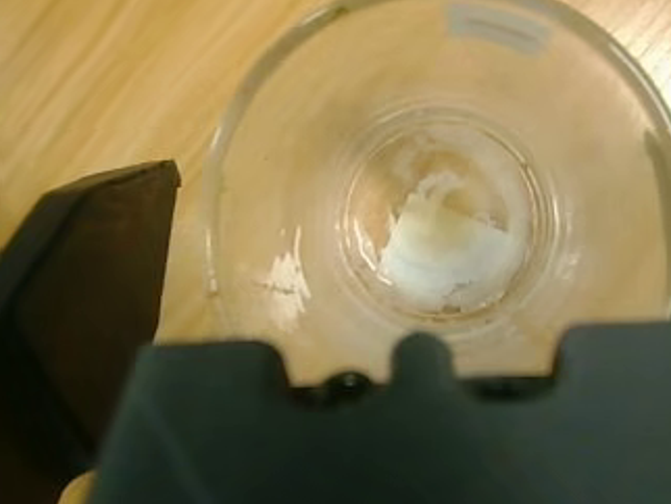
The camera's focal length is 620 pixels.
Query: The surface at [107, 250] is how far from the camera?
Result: 0.100 m
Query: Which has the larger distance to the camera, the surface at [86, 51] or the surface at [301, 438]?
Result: The surface at [86, 51]
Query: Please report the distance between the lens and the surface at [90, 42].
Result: 0.181 m
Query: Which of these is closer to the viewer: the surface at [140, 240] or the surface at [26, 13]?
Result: The surface at [140, 240]
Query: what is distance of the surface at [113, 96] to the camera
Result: 0.181 m
